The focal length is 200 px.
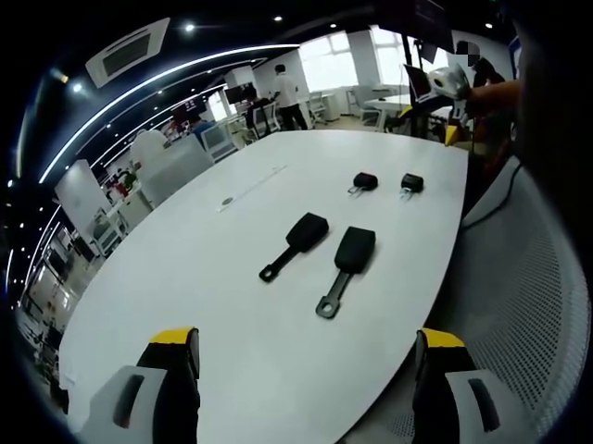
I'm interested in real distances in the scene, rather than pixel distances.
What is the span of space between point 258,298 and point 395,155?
0.57 meters

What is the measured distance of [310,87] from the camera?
409.4 centimetres

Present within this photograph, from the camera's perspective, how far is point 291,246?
35.3 cm

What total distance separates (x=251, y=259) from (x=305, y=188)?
249mm

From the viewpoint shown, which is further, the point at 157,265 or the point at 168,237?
the point at 168,237

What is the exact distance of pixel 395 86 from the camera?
2.87 m

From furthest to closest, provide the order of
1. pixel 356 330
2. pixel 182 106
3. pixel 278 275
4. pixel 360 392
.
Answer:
pixel 182 106 → pixel 278 275 → pixel 356 330 → pixel 360 392

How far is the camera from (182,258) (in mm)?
433

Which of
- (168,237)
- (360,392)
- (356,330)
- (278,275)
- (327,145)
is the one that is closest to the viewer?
(360,392)

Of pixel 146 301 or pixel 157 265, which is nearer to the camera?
pixel 146 301

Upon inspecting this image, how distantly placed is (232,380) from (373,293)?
0.24m

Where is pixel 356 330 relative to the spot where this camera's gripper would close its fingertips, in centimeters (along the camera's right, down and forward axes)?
(6.1, 6.4, 11.5)

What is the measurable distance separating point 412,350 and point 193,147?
4.457 feet

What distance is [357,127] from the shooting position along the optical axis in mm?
3111

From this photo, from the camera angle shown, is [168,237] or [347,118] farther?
[347,118]

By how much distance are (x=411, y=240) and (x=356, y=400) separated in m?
0.27

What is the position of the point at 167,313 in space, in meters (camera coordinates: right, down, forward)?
(-0.295, 0.162, 0.316)

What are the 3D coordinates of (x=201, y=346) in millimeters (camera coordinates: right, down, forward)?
(-174, 182, 254)

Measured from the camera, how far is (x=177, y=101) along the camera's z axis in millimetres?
3916

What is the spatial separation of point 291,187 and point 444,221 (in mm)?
397

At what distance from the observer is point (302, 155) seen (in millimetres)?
707

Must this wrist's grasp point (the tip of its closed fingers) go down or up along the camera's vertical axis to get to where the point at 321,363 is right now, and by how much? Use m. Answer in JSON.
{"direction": "down", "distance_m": 0.101}

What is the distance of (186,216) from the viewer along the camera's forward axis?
0.60m

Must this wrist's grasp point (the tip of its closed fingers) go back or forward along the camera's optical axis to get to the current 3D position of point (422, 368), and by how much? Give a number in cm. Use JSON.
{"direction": "back", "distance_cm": 5.4}

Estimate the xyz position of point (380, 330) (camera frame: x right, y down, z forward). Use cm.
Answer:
(9.6, 12.2, 22.1)

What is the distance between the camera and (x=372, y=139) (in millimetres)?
705

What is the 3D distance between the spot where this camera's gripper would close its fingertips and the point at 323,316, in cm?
15.2
